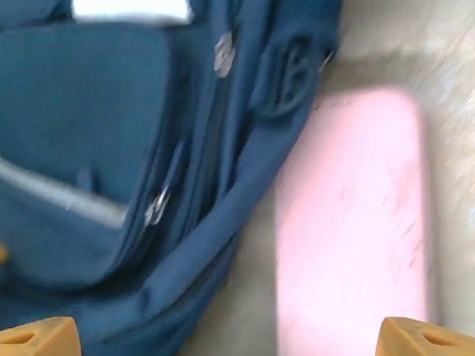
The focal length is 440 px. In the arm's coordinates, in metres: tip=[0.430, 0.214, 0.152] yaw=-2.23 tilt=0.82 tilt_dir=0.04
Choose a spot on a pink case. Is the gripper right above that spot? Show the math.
Pink case: pixel (355, 238)
Where the gripper would land: (379, 287)
Error right in the image ≈ -0.009 m
Error up in the image ≈ 0.021 m
Image right, in the arm's axes = (cos(yaw), sin(yaw)) = (cos(-2.23), sin(-2.23)) = (-0.612, -0.790)
Image up, in the arm's axes = (-sin(yaw), cos(yaw)) = (0.790, -0.612)
Move = error right × image right + error up × image up = -0.009 × (-0.612, -0.790) + 0.021 × (0.790, -0.612) = (0.022, -0.006) m
New position = tip + move = (0.430, 0.214) + (0.022, -0.006) = (0.452, 0.208) m
Distance to move = √(0.022² + (-0.006)²) = 0.023 m
Lined up (within 0.02 m)? 0.023 ≥ 0.02, so no
